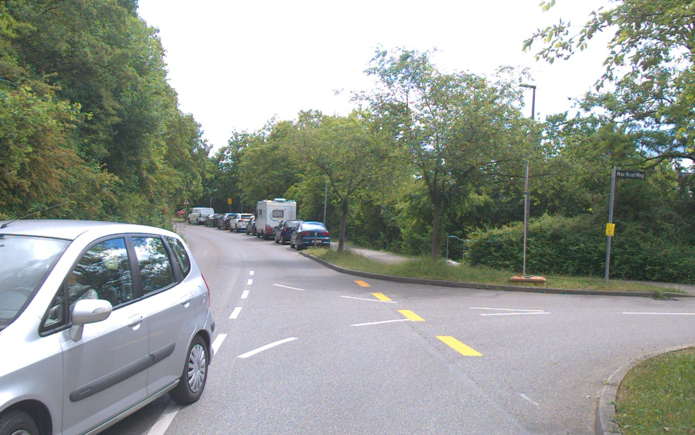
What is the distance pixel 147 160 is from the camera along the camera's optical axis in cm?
2217

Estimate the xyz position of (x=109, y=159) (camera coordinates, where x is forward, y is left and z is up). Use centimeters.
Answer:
(2111, 777, 181)

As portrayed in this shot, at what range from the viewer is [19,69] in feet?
50.6

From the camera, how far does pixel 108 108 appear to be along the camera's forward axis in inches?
740

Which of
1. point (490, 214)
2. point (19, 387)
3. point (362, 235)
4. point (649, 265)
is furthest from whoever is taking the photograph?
point (362, 235)

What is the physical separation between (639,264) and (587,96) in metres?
8.31

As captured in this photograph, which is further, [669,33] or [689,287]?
[689,287]

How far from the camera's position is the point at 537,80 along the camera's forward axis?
18.1 meters

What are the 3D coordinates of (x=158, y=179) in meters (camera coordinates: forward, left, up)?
(27.13, 7.92, 1.52)

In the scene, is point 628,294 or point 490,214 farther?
point 490,214

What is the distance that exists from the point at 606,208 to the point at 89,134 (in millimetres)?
16256

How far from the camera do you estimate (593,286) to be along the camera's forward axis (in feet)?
52.1

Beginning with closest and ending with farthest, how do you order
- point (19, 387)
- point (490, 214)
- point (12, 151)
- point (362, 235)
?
point (19, 387) < point (12, 151) < point (490, 214) < point (362, 235)

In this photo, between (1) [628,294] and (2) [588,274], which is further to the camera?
(2) [588,274]

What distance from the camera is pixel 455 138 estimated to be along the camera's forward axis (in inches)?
657

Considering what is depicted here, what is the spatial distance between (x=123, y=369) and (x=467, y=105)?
594 inches

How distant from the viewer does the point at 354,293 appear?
49.3 ft

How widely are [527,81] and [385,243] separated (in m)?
17.2

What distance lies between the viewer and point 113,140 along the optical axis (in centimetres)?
2081

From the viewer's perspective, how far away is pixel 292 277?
62.4 ft

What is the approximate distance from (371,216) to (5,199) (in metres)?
28.8

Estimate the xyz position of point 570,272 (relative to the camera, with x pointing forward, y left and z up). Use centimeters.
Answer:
(2016, -691, -163)

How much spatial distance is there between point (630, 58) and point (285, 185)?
217 feet
